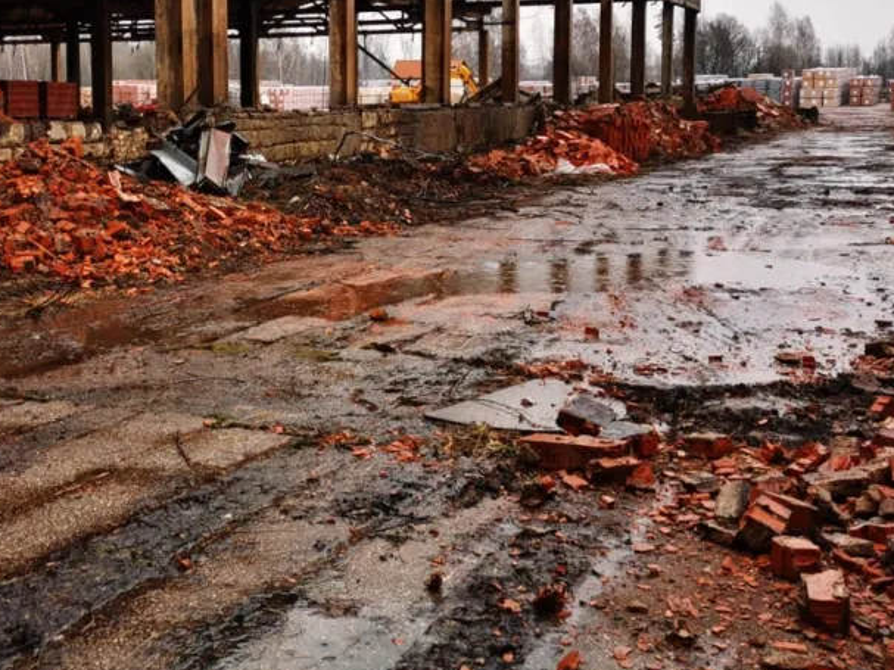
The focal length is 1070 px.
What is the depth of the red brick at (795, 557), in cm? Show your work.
Edge pixels: (768, 557), (821, 557)
True size ≈ 14.5 cm
Apparent size = 821 − 768 = 53 px
Distance from the camera = focal length × true size / apparent size = 1070 × 14.5 / 53 = 292.7 cm
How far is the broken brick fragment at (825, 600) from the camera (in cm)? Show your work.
Edge pixels: (827, 569), (828, 631)
True size ≈ 15.2 cm
Apparent size = √((828 − 827)² + (631 − 569)²) = 62 px
Distance from the camera = focal length × true size / apparent size = 1070 × 15.2 / 62 = 262.3 cm
